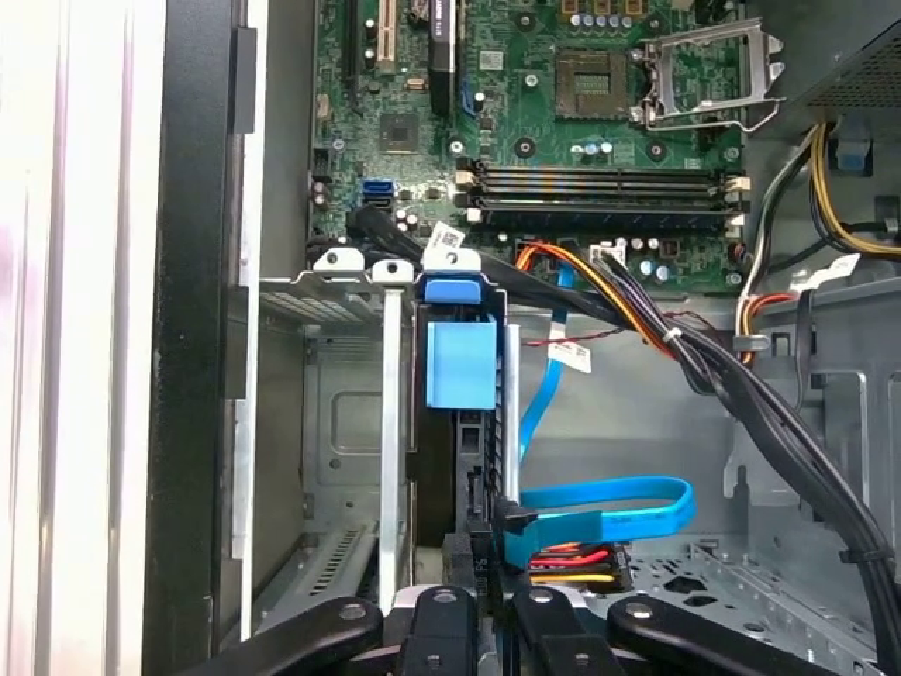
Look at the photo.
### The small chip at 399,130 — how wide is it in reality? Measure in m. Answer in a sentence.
The span of the small chip at 399,130 from edge to edge is 0.021 m.

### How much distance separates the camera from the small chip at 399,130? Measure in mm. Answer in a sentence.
The camera sees the small chip at 399,130 at a depth of 314 mm.

